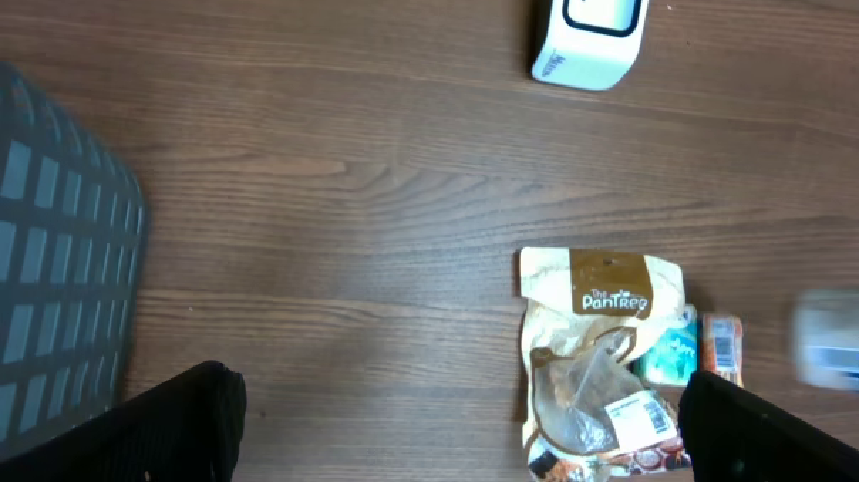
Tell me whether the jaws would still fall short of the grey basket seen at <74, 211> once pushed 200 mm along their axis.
no
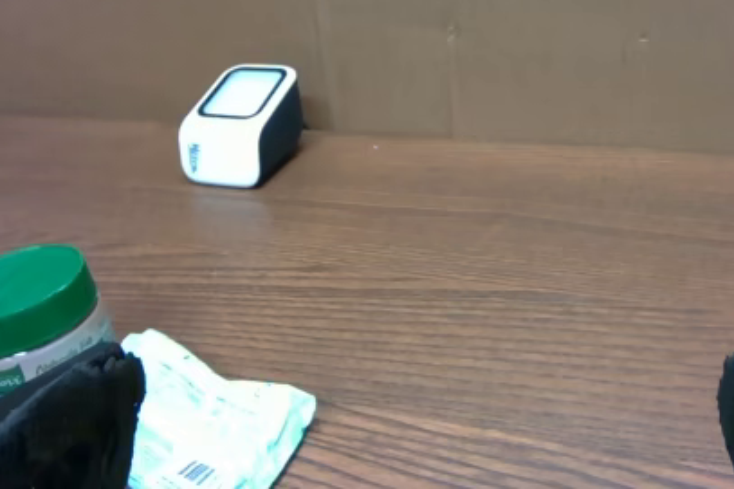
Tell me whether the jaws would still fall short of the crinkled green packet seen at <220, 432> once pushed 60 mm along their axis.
yes
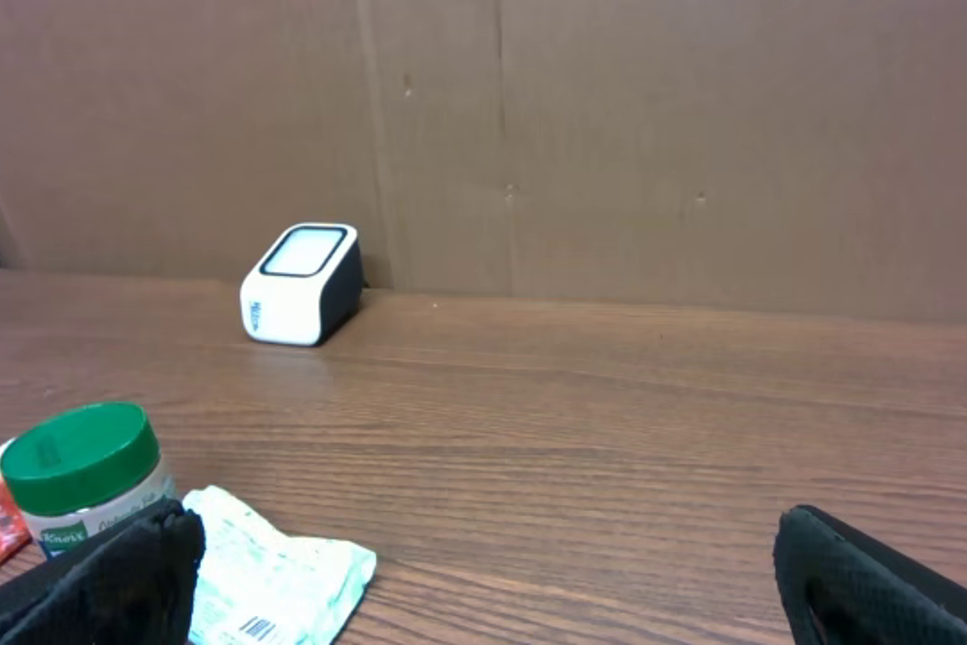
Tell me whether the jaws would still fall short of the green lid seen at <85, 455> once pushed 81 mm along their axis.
yes
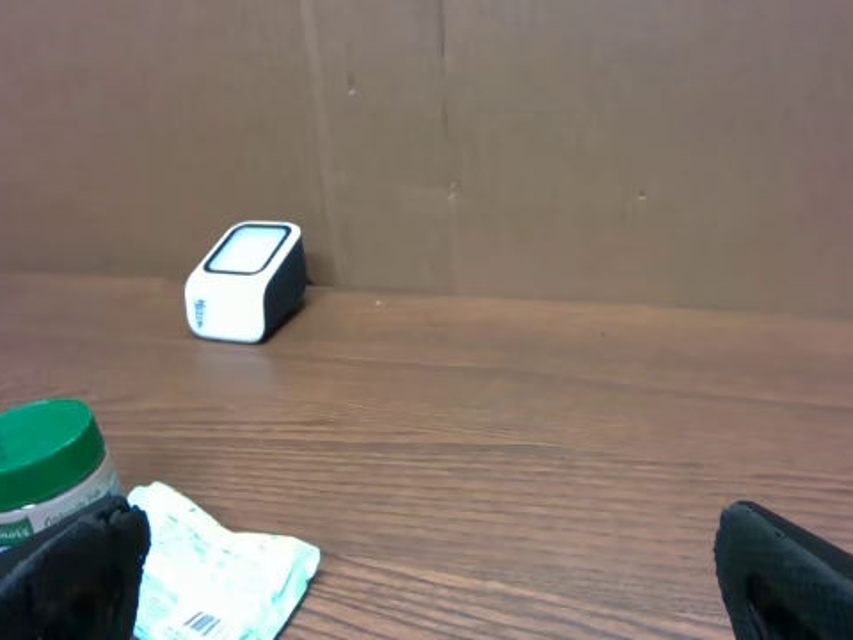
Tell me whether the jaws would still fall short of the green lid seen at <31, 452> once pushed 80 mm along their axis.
yes
